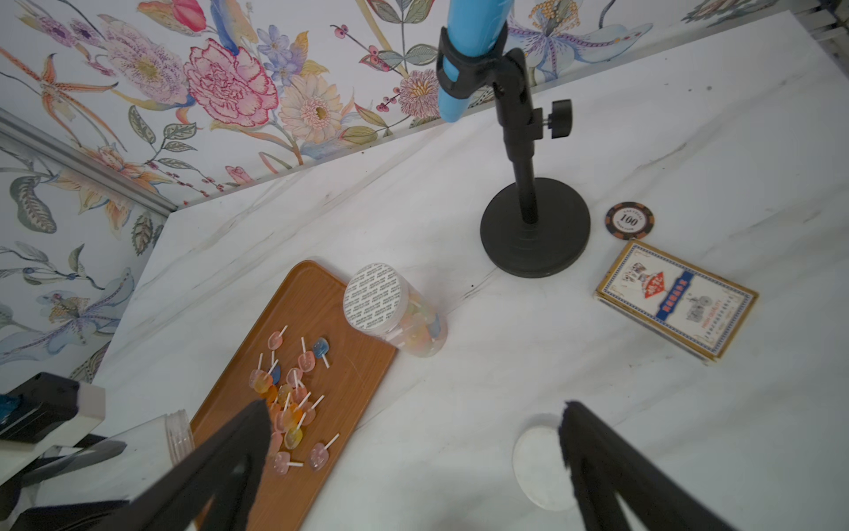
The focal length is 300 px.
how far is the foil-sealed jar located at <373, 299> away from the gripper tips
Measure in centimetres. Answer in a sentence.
The distance separating the foil-sealed jar located at <373, 299> from the fingertips is 14.5 centimeters.

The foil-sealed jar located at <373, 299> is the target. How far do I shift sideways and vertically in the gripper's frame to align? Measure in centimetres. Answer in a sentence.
The sideways and vertical offset from the gripper's axis to the foil-sealed jar located at <373, 299> is 3.5 centimeters to the left and 4.7 centimeters down.

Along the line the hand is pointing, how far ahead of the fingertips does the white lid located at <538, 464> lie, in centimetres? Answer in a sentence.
Measured along the approach axis, the fingertips are short of the white lid located at <538, 464> by 8.2 centimeters.

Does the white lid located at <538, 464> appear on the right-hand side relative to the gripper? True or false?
true

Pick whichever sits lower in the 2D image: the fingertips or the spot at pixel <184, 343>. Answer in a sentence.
The fingertips are lower in the 2D image.

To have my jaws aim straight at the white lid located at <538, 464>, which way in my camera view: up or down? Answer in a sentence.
In the gripper's camera frame, the direction toward the white lid located at <538, 464> is down.

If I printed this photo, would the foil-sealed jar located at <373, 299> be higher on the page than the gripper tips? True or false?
True.

